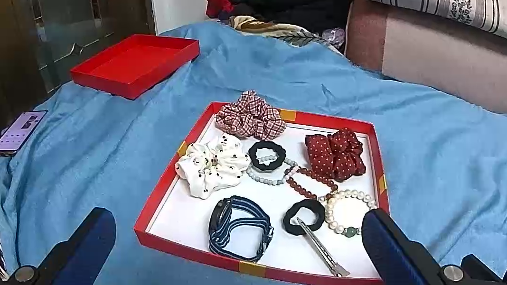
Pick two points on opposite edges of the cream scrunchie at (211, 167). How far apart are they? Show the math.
Physical size ~ 6.0 cm
Edge pixels: (203, 144), (223, 188)
Size in the image = sqrt((223 - 203)**2 + (188 - 144)**2) = 48 px
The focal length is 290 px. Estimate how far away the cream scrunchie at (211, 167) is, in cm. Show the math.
Depth = focal length * physical size / size in the image = 290 * 6.0 / 48 = 36.2 cm
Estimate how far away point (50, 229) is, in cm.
29.6
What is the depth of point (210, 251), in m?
0.279
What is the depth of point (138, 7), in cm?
111.0
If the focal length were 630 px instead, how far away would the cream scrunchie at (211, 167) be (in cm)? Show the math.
Depth = focal length * physical size / size in the image = 630 * 6.0 / 48 = 78.8 cm
